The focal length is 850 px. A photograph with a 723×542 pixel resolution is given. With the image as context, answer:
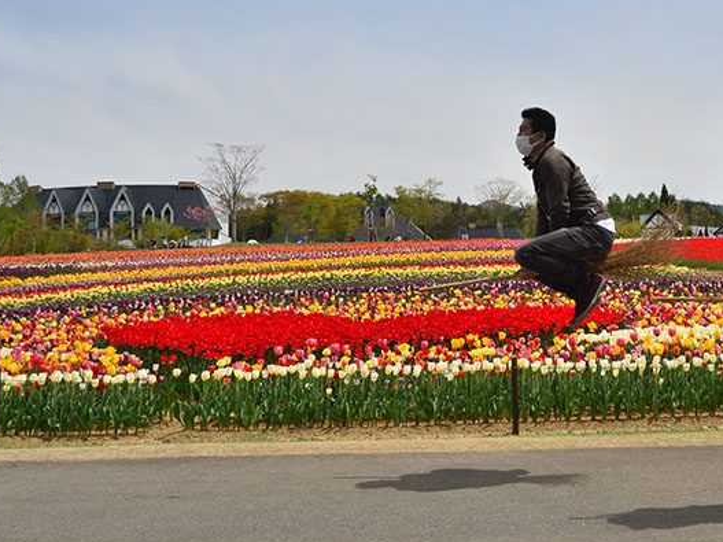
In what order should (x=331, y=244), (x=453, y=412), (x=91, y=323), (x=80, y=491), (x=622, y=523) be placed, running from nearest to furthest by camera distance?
(x=622, y=523) < (x=80, y=491) < (x=453, y=412) < (x=91, y=323) < (x=331, y=244)

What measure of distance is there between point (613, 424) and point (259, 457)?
393cm

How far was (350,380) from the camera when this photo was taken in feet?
30.3

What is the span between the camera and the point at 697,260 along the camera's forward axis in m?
27.9

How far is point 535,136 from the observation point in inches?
258

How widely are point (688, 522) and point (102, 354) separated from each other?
7.64 m

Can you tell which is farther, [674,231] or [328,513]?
[674,231]

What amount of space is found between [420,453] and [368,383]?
1765mm

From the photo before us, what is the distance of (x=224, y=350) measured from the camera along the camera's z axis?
10.4 metres

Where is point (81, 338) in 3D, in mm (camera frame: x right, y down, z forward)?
(-4402, 1058, 13417)

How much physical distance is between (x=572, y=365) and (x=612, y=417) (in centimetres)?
75

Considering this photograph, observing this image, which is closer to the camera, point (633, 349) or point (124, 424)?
point (124, 424)

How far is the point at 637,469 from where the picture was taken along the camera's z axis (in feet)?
22.2

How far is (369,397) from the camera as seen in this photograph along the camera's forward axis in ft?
29.5

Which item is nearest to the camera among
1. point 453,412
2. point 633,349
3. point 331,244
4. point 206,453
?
point 206,453

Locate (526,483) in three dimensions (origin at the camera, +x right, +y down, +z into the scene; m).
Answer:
(1.23, 1.59, 6.37)

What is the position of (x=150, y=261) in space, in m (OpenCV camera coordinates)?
(-8.66, -0.39, 34.98)

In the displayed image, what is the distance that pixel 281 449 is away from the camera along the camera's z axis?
7964 mm

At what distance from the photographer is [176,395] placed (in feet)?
32.3

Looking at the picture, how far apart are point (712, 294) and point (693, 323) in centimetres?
494

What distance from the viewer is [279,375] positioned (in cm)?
927

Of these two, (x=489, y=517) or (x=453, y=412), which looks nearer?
(x=489, y=517)

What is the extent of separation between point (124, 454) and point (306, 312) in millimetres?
8785
